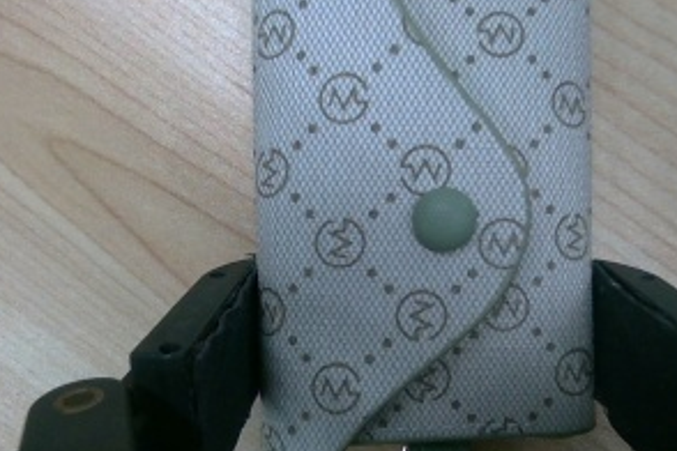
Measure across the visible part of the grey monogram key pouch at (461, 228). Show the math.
Physical size ≈ 5.2 cm
Edge pixels: (261, 231), (588, 227)
Apparent size = √((588 - 261)² + (231 - 227)²) = 327 px
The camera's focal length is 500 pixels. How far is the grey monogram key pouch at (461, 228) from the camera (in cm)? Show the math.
Depth = focal length · physical size / apparent size = 500 · 5.2 / 327 = 8.0 cm
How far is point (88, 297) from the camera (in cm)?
11.0
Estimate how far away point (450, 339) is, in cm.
7.5
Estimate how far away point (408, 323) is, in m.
0.075
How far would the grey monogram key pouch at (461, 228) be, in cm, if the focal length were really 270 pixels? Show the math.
Depth = focal length · physical size / apparent size = 270 · 5.2 / 327 = 4.3 cm
